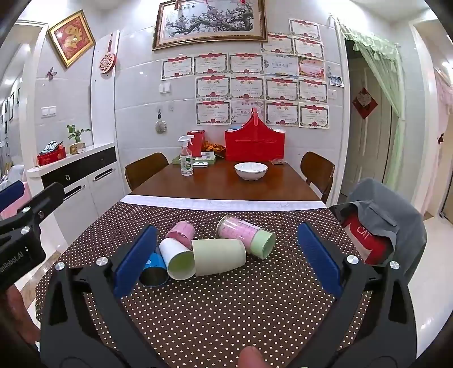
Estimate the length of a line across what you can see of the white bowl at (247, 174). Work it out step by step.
Real size ≈ 14.7 cm
Edge pixels: (236, 171), (265, 171)
Size in the image = 265 − 236 = 29 px
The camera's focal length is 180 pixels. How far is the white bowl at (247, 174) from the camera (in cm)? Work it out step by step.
Depth = focal length × real size / size in the image = 180 × 14.7 / 29 = 91.2 cm
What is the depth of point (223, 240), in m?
0.350
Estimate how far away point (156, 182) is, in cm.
86.2
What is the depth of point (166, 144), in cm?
144.9
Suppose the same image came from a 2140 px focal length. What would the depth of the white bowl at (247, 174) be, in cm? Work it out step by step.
Depth = focal length × real size / size in the image = 2140 × 14.7 / 29 = 1084.8 cm
